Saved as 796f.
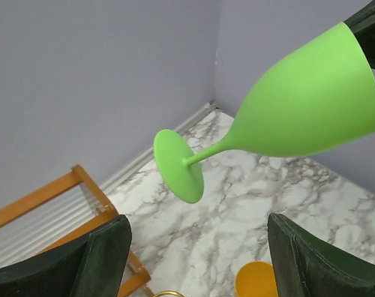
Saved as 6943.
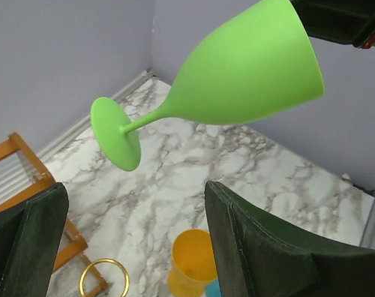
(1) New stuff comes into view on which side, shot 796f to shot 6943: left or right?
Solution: Right.
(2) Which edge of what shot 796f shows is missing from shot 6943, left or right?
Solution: Left.
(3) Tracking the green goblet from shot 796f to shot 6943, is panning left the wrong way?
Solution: No.
